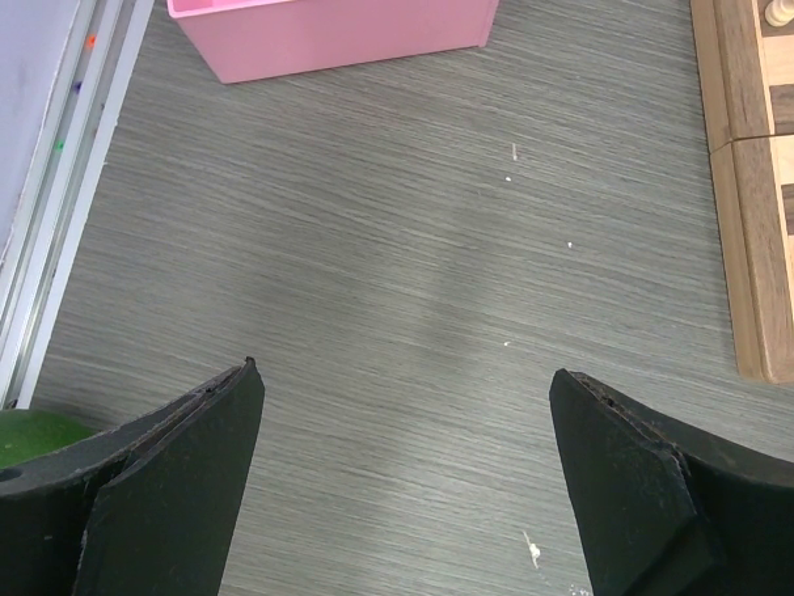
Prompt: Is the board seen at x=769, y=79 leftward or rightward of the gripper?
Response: right

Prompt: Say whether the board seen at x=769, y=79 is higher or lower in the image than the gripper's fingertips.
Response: higher

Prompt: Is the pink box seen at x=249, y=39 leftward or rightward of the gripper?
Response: left

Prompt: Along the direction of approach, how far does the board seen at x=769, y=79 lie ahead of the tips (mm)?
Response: about 215 millimeters

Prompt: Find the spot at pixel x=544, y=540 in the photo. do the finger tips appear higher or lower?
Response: higher

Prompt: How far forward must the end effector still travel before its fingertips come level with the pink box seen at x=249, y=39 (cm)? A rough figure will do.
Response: about 21 centimeters

